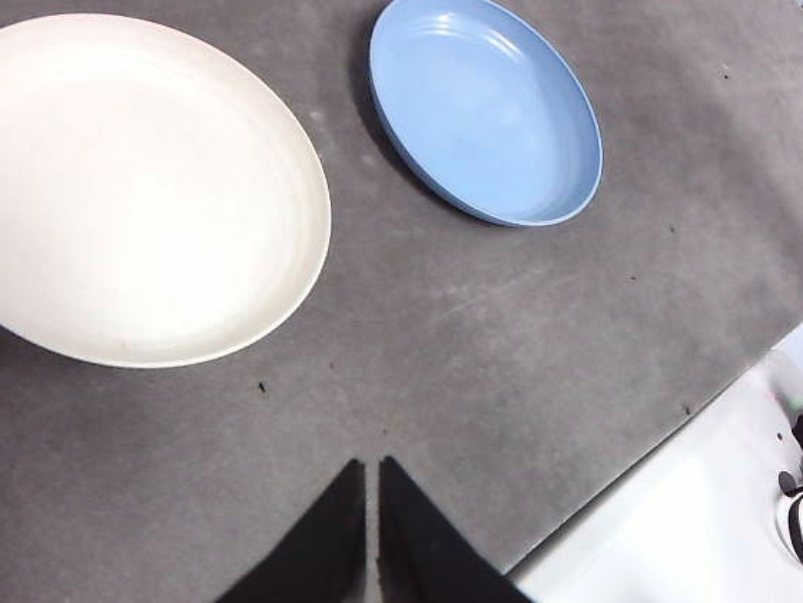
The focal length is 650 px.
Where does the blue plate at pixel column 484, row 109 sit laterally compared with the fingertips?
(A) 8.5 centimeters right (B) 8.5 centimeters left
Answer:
(A) 8.5 centimeters right
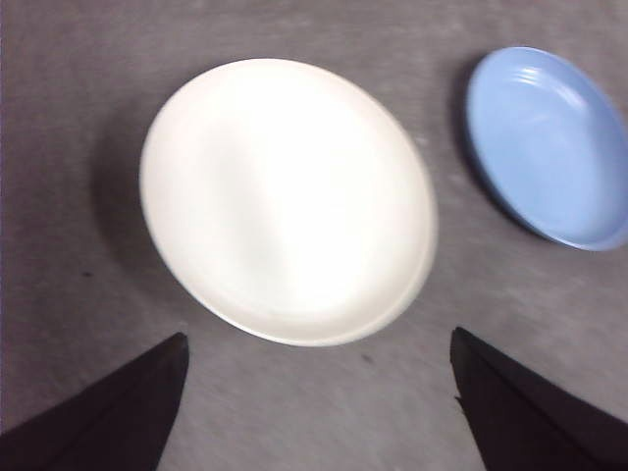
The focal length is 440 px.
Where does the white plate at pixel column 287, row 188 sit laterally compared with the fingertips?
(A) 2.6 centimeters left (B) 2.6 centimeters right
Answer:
(A) 2.6 centimeters left
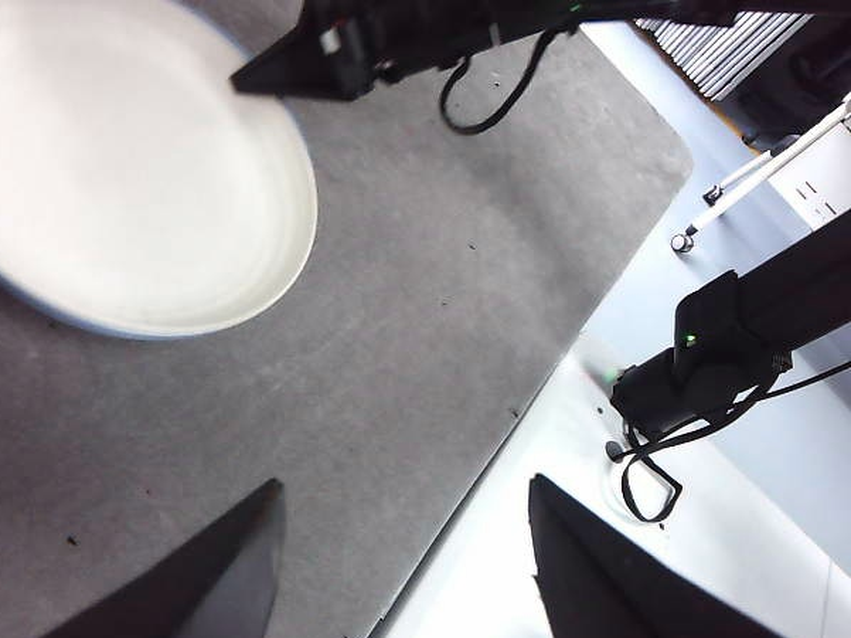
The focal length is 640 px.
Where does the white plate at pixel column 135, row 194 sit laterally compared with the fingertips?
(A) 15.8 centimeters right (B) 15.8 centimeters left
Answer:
(B) 15.8 centimeters left
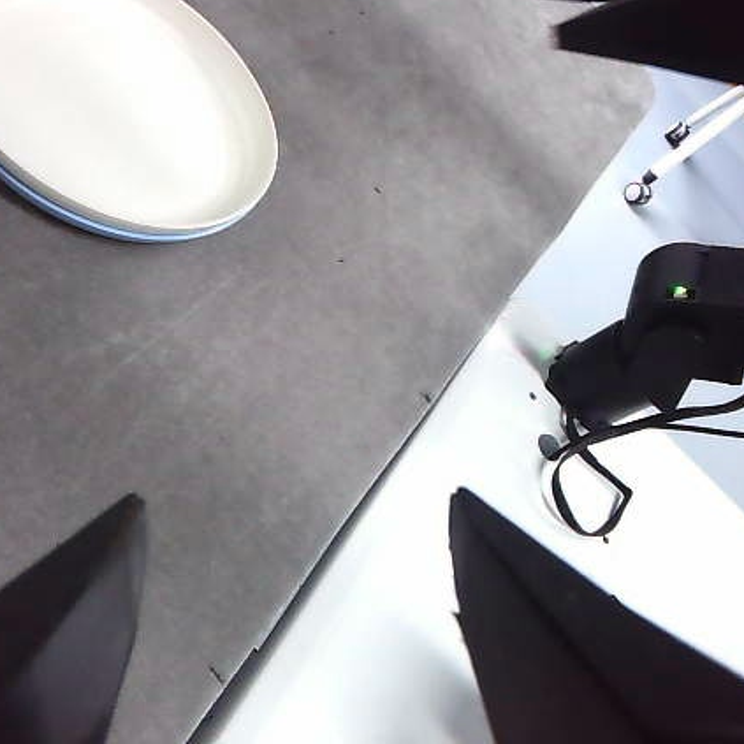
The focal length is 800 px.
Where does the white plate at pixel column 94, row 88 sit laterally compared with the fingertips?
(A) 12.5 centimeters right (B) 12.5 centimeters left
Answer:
(B) 12.5 centimeters left
